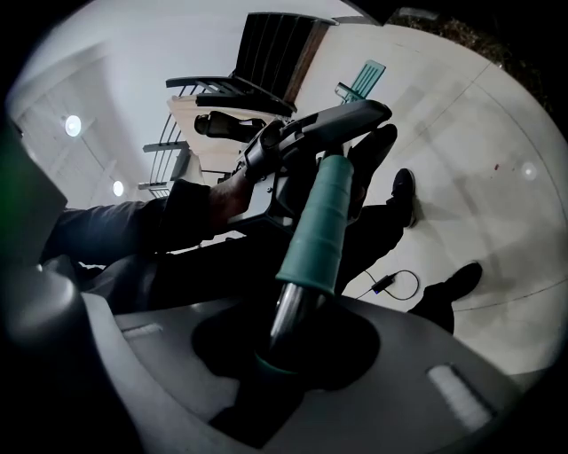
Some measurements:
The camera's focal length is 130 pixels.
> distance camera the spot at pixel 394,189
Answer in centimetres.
50.6 cm
